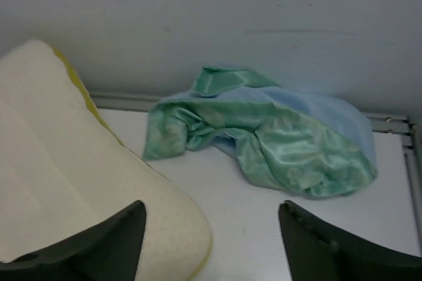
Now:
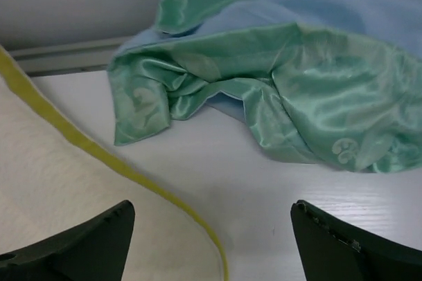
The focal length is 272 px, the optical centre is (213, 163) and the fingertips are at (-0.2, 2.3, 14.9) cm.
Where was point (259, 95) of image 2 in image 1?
[246, 139]
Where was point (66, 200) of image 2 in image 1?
[109, 183]
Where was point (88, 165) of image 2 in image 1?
[128, 163]
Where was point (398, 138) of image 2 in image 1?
[325, 176]
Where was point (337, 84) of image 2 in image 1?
[292, 138]
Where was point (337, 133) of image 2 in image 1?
[290, 165]
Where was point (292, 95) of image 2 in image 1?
[265, 142]
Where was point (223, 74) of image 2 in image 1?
[226, 124]
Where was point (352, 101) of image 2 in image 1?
[299, 148]
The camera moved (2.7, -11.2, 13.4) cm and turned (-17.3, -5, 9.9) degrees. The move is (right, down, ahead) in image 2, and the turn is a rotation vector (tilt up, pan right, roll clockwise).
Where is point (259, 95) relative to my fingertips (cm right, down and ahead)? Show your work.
In image 1: (246, 139)
Lens distortion: small
Corrected for the turn = (246, 139) rotated by (17.3, 5, -9.9) degrees = (261, 42)
Shift in y = 42 - 95 = -53 px
Pixels from centre = 42 - 163 = -121 px
Depth = (focal length * move down - pixels from centre * move ahead) / shift = (272 * (-11.2) - (-121) * 13.4) / (-53) = (-3046.4 - (-1621.4)) / (-53) = -1425 / (-53) = 26.9 cm
Right of the camera ~ 4.5 cm
Down from the camera ~ -6.9 cm
Offset = (right, down, depth) - fingertips = (4.5, -6.9, 26.9) - (-0.2, 2.3, 14.9) = (4.7, -9.2, 12.0) cm
Would the fingertips close on that exact spot? no
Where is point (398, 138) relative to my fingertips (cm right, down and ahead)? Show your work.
In image 1: (325, 176)
Lens distortion: small
Corrected for the turn = (325, 176) rotated by (17.3, 5, -9.9) degrees = (353, 68)
Shift in y = 68 - 138 = -70 px
Pixels from centre = 68 - 163 = -95 px
Depth = (focal length * move down - pixels from centre * move ahead) / shift = (272 * (-11.2) - (-95) * 13.4) / (-70) = (-3046.4 - (-1273)) / (-70) = -1773.4 / (-70) = 25.3 cm
Right of the camera ~ 17.5 cm
Down from the camera ~ -2.5 cm
Offset = (right, down, depth) - fingertips = (17.5, -2.5, 25.3) - (-0.2, 2.3, 14.9) = (17.7, -4.8, 10.4) cm
Would the fingertips close on that exact spot? no
